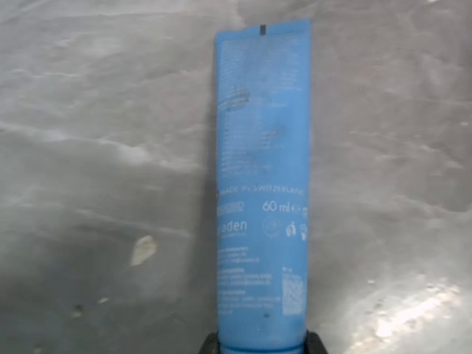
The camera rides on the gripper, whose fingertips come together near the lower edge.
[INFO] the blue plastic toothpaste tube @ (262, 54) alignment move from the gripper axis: 3 millimeters left, 84 millimeters up
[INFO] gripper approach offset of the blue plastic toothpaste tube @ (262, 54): 58 millimeters
